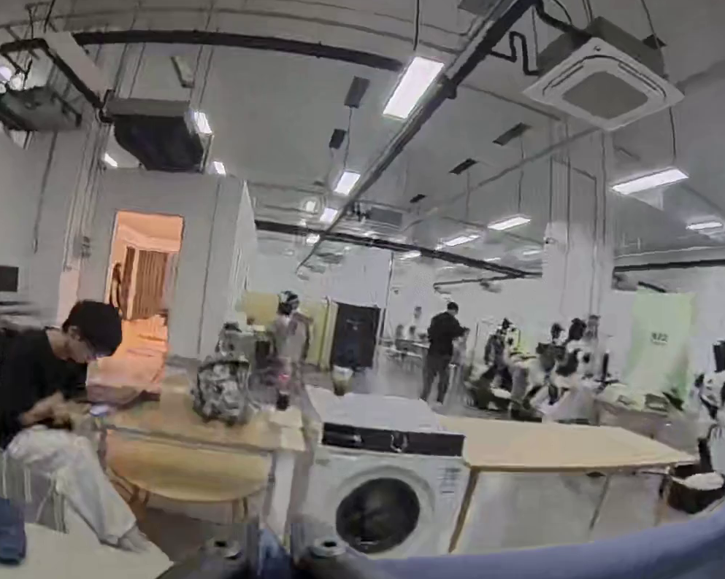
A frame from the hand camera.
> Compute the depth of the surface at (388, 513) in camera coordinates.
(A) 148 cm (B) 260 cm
(A) 148 cm
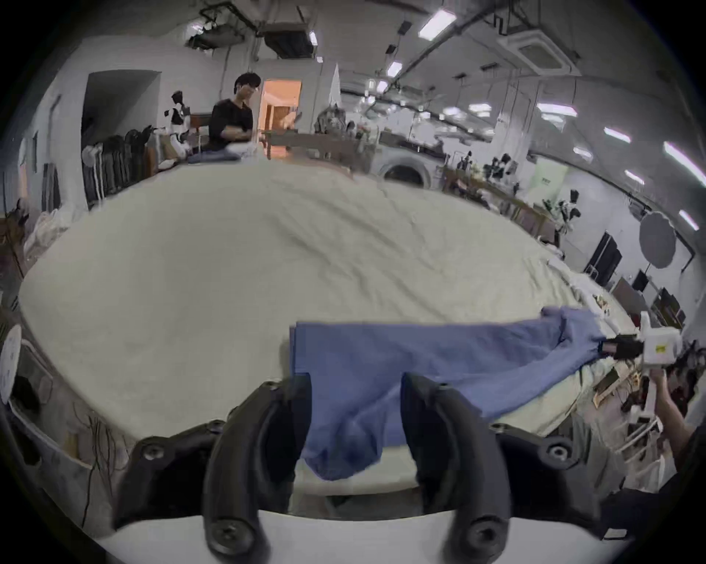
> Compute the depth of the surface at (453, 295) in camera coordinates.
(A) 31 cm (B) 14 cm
(A) 31 cm
